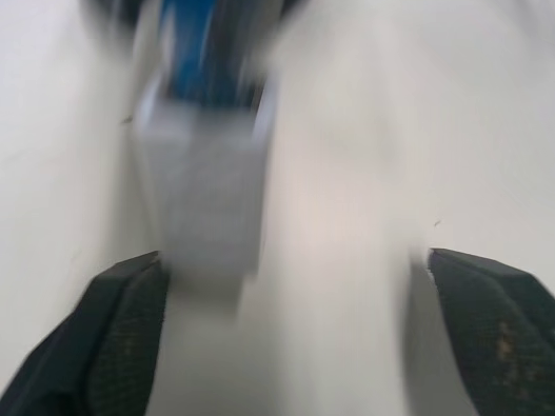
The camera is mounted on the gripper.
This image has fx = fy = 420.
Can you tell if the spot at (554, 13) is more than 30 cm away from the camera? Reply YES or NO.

NO.

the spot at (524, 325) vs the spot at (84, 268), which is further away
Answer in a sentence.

The spot at (84, 268) is further away.

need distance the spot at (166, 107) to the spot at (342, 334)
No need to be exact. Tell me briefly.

Just about 6 cm.

